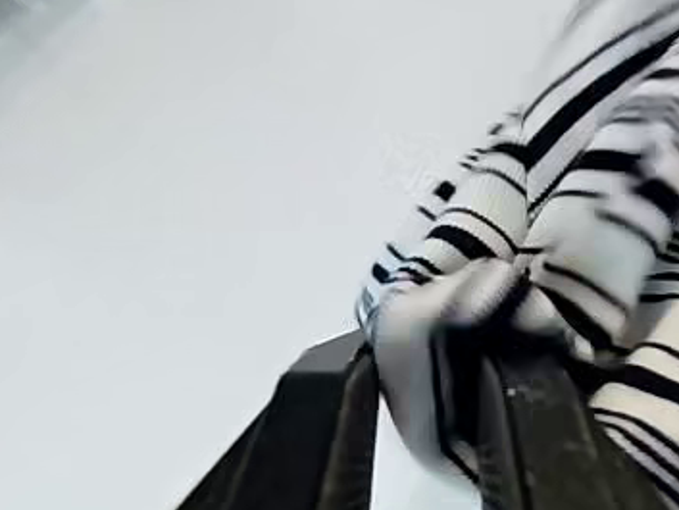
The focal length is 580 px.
- If I'm looking through this camera, how far away is the spot at pixel [614, 255]?
- 88 millimeters.
- If I'm looking through this camera, how far away is the spot at pixel [481, 203]?
- 111 millimeters.
- If I'm looking through this camera, how far away is the spot at pixel [408, 405]?
- 84 millimeters.
- If I'm looking through this camera, how far away is the spot at pixel [443, 341]?
- 79 millimeters.
- If I'm looking through this camera, how far away is the spot at pixel [566, 222]?
- 93 millimeters.
